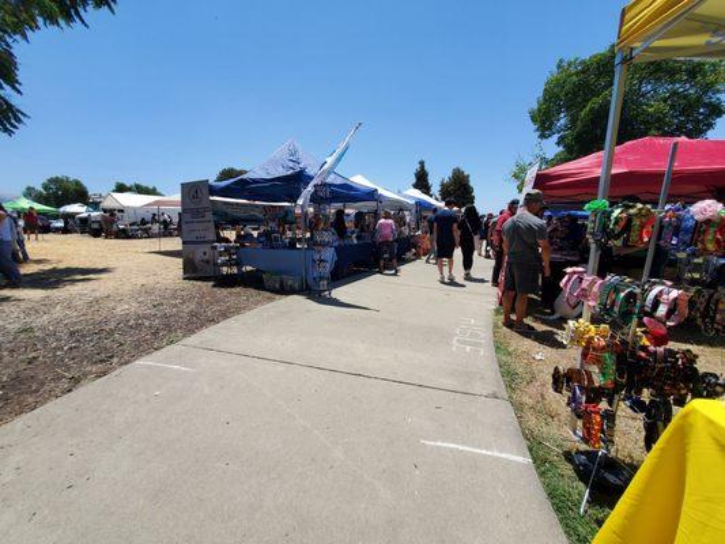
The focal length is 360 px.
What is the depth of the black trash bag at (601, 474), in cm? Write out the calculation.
Edges: (569, 459), (629, 483)
Real span ≈ 40.0 cm
Span in the image = √((629 - 569)² + (483 - 459)²) = 65 px
Depth = focal length × real span / span in the image = 360 × 40.0 / 65 = 221.5 cm
